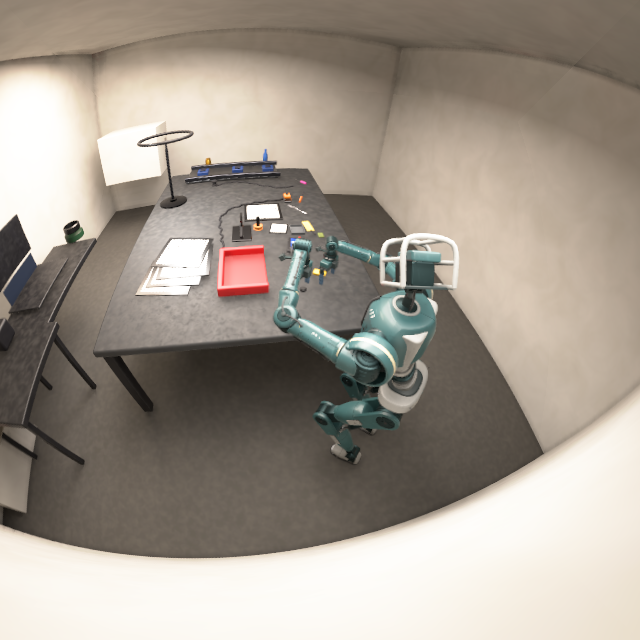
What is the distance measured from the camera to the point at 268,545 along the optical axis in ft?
4.195

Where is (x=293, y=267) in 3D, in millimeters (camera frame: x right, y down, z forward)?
(-96, -190, 1044)

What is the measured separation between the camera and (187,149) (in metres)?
3.349

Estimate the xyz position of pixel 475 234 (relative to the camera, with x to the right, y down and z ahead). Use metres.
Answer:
(1.496, -0.823, 2.465)

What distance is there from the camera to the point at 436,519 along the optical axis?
765 millimetres

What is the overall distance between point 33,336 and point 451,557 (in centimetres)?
211.5

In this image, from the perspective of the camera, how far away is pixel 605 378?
1.251m

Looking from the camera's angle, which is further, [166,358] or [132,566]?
[166,358]

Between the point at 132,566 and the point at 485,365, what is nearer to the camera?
the point at 132,566

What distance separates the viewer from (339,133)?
3.692 meters

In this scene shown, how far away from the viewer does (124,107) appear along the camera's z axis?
8.455 ft

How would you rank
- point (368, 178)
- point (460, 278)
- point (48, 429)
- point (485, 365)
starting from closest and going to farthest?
point (48, 429) → point (485, 365) → point (460, 278) → point (368, 178)

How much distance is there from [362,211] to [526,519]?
14.133 ft

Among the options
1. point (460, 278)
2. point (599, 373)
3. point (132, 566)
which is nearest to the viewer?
point (132, 566)

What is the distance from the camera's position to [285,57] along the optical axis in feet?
8.865

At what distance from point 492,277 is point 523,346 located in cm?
69.0

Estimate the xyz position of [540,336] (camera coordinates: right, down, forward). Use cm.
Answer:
(172.7, 12.9, 184.2)

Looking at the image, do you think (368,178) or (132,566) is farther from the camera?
(368,178)

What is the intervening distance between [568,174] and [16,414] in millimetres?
3631

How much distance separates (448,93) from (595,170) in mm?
1925

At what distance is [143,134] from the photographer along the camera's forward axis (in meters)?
2.351

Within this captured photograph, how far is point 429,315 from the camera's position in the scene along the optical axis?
0.945 metres

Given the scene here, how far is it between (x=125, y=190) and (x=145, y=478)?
405.6cm
